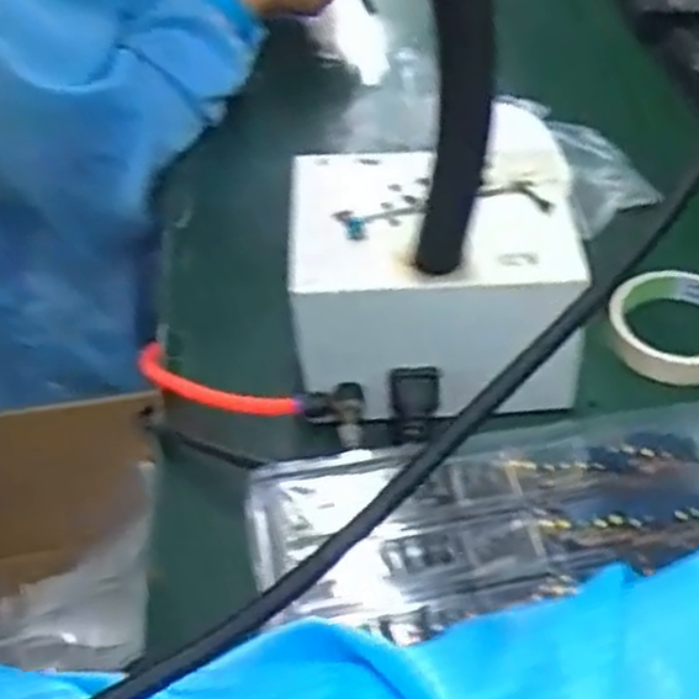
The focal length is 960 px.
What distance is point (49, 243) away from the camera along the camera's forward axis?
884mm

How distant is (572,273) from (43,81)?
41.3cm

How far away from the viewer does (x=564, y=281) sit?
503mm

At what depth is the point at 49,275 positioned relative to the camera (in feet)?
2.98

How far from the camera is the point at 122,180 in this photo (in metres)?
0.82

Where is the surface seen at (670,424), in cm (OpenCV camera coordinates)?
(18.3, 4.3, 52.1)

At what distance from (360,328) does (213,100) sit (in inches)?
13.83

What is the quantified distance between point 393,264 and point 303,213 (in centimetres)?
6.7

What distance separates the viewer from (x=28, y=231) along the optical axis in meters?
0.88

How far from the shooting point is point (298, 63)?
2.886 feet

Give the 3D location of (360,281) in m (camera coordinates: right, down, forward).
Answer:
(0.008, -0.035, 0.515)

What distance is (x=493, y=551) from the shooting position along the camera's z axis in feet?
1.57

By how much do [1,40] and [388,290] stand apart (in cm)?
36.6

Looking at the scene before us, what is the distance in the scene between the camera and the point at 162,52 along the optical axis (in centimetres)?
78.5

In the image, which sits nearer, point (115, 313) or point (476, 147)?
point (476, 147)

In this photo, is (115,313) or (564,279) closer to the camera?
(564,279)

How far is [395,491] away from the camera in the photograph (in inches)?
8.13

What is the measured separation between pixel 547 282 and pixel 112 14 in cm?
45.0

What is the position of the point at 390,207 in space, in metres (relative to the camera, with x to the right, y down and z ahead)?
(0.026, -0.080, 0.555)

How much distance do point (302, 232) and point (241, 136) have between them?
0.948 ft
